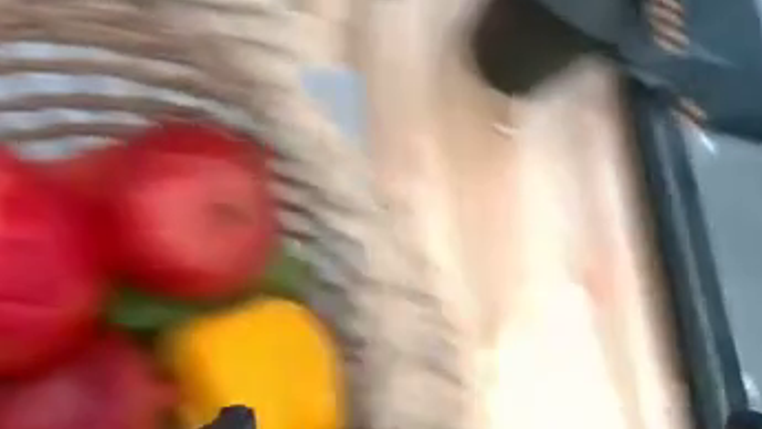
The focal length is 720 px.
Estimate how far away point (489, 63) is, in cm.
53.3
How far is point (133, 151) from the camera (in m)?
0.29
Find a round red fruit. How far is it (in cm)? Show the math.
Pixel: (193, 224)
Opposite edges: (187, 124), (194, 296)
Span in pixels = √((194 - 187)² + (296 - 124)²) = 172 px
True span ≈ 7.1 cm
Distance = focal length · true span / span in pixels = 720 · 7.1 / 172 = 29.7 cm
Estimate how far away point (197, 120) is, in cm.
30.9
